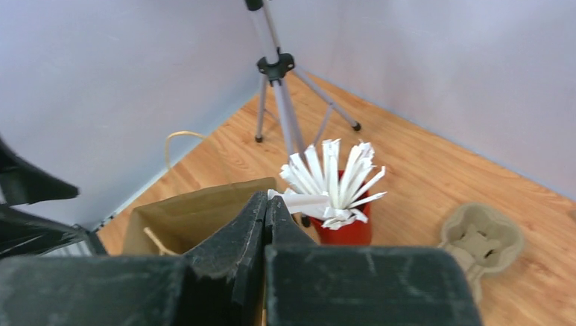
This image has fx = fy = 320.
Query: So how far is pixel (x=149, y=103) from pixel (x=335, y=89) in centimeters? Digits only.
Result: 48.6
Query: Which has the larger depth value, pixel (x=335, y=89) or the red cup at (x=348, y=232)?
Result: pixel (x=335, y=89)
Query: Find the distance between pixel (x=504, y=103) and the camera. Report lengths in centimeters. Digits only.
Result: 55.2
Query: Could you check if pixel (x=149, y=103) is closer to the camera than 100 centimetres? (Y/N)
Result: Y
